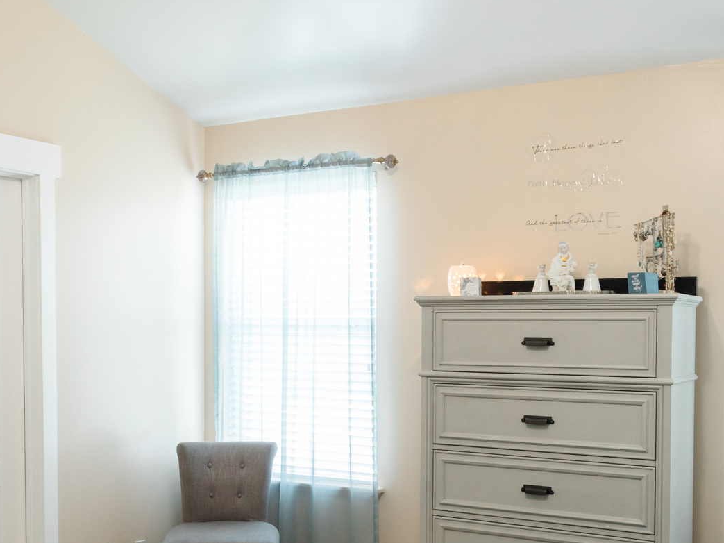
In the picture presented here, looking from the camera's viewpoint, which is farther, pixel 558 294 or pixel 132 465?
pixel 132 465

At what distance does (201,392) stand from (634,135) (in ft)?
7.73

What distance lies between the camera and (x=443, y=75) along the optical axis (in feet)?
12.3

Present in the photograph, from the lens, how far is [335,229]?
402 centimetres

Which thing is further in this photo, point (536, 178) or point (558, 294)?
point (536, 178)

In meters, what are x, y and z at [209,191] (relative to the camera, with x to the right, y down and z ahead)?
(-0.80, -0.41, 4.38)

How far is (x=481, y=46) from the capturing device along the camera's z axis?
3.51 m

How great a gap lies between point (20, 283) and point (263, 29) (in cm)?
143

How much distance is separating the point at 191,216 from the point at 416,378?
141 centimetres

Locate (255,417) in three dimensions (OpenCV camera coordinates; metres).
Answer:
(-0.53, 0.73, 4.13)

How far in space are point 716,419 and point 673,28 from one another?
148 centimetres

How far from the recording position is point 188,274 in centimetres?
421

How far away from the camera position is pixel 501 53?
355cm

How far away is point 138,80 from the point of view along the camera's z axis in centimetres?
394

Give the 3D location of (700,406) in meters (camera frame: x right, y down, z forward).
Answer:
(1.32, 0.54, 3.39)

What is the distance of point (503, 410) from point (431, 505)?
19.1 inches

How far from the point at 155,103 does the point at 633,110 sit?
214 cm

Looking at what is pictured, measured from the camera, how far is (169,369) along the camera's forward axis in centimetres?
402

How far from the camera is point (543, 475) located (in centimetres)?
314

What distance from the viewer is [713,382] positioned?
3.38 m
